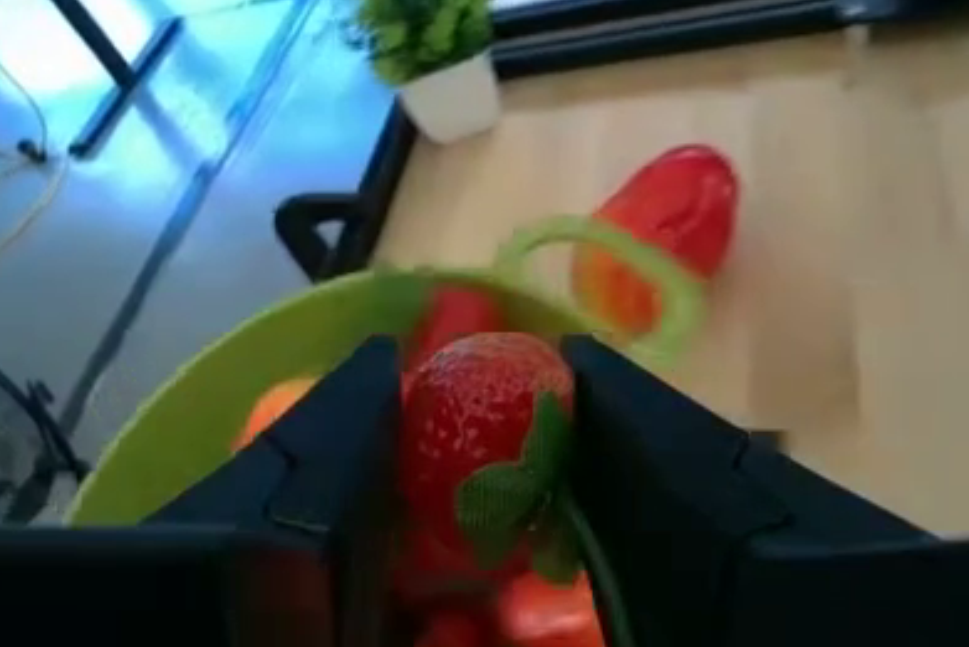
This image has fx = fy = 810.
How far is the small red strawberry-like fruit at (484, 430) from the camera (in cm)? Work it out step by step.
Actual size ≈ 2.7 cm
Endpoints: (451, 553), (511, 333)
Apparent size = √((511 − 451)² + (553 − 333)²) = 228 px
Depth = focal length × actual size / apparent size = 810 × 2.7 / 228 = 9.6 cm
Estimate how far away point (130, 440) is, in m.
0.207
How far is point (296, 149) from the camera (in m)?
2.241
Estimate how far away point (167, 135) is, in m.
2.600
